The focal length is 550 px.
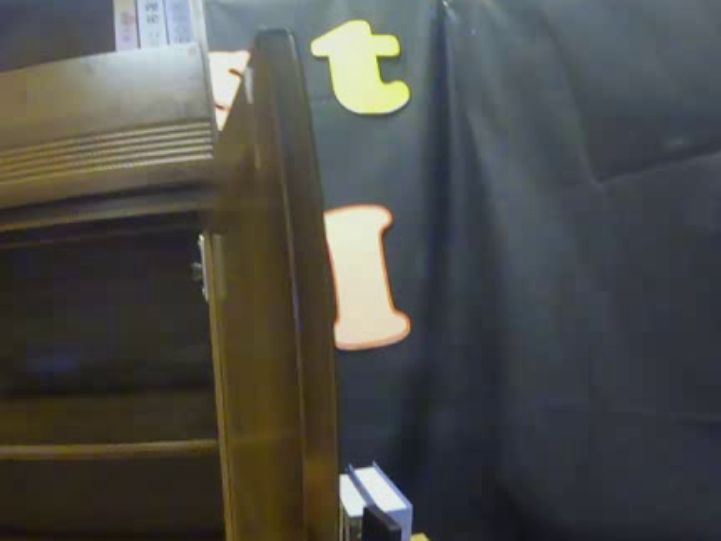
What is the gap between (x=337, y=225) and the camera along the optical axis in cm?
94.1

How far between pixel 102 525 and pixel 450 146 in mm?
991

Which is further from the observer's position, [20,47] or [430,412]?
[430,412]

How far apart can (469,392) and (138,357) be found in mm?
608

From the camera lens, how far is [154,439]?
38.7 cm

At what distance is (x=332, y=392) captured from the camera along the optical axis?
0.449 feet

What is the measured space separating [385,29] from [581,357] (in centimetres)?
83.6

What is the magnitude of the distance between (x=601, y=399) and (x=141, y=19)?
33.62 inches

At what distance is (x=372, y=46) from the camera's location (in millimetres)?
1078

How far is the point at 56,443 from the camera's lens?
1.184 ft

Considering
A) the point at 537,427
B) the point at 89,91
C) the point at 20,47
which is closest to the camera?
the point at 89,91

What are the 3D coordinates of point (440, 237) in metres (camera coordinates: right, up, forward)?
(0.154, 0.072, 1.008)

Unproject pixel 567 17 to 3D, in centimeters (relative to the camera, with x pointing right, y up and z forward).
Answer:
(41.3, 50.9, 81.9)

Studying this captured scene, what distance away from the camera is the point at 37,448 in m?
0.350

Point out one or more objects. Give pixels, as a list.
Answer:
- small box [375,518]

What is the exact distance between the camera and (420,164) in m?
1.018

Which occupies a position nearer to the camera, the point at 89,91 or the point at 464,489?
the point at 89,91

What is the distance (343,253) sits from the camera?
0.938m
